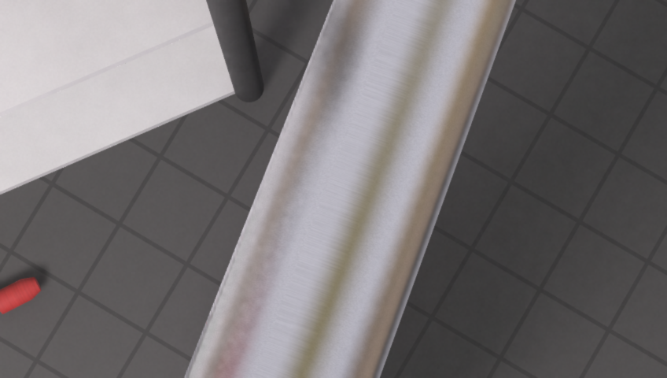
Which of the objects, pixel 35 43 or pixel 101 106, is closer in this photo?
pixel 35 43

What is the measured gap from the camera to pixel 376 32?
687 mm

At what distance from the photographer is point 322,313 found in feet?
2.14

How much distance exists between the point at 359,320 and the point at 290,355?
0.097ft

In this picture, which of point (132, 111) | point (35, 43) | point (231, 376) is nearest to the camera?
point (231, 376)

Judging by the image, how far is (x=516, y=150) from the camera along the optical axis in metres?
1.04

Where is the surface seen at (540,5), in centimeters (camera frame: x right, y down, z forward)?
(12.0, -10.6, 104.6)

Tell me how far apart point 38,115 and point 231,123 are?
0.11 meters

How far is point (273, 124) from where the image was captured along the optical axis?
1.04 m

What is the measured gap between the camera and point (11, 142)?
3.370 feet

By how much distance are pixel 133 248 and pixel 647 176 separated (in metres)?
0.30

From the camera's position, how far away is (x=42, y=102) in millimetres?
1030

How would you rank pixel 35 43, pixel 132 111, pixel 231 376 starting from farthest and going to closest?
pixel 132 111 > pixel 35 43 > pixel 231 376

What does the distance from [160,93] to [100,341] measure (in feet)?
0.47

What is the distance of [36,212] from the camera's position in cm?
103.2

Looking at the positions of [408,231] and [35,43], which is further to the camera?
[35,43]

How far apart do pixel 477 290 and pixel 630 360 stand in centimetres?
9.5

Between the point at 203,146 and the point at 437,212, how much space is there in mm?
360

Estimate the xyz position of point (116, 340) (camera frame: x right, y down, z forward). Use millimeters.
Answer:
(-123, 86, 1024)

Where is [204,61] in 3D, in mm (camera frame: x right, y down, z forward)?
(-74, -73, 1033)

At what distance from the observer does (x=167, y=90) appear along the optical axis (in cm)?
103.1

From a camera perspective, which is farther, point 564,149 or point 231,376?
point 564,149

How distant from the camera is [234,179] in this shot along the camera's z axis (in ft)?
3.39
